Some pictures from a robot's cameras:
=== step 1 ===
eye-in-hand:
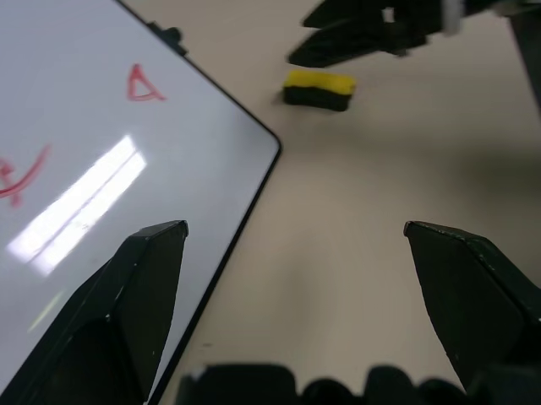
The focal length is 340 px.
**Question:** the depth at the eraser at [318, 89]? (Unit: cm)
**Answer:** 30.9 cm

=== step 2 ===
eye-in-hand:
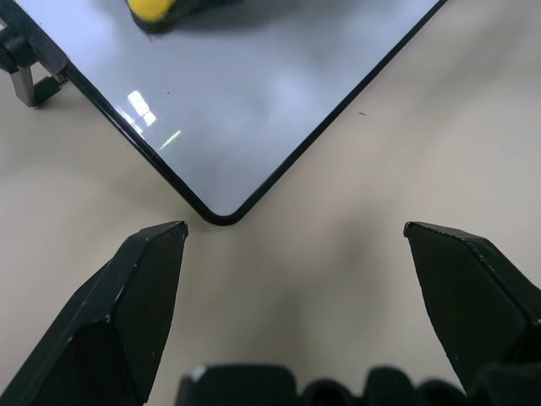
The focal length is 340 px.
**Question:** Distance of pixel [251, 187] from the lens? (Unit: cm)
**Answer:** 14.1 cm

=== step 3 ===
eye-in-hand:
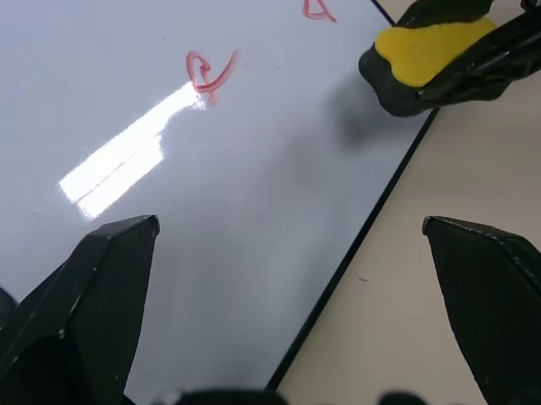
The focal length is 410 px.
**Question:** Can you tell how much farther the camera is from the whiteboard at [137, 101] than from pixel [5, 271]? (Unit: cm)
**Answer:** 3.8 cm

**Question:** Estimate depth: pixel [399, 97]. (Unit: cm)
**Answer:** 16.1 cm

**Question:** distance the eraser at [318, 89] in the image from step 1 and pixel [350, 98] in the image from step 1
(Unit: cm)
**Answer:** 3.1 cm

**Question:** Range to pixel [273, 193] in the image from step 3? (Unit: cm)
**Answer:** 18.0 cm

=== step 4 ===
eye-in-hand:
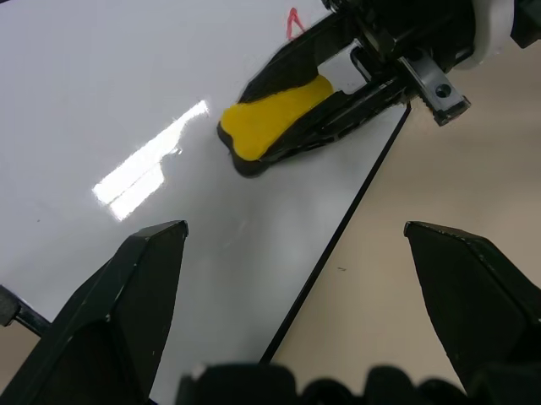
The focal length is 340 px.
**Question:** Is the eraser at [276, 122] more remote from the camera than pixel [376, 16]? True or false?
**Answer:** True

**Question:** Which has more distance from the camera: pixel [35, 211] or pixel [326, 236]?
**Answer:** Pixel [326, 236]

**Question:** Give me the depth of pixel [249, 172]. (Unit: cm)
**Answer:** 17.7 cm

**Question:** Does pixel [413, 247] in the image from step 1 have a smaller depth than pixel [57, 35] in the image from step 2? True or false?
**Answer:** True

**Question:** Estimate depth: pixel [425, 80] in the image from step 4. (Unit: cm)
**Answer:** 13.3 cm

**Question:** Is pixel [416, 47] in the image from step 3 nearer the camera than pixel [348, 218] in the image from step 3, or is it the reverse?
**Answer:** Pixel [416, 47] in the image from step 3

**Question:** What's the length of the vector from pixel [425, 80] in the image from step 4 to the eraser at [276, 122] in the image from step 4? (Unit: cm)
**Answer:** 6.8 cm

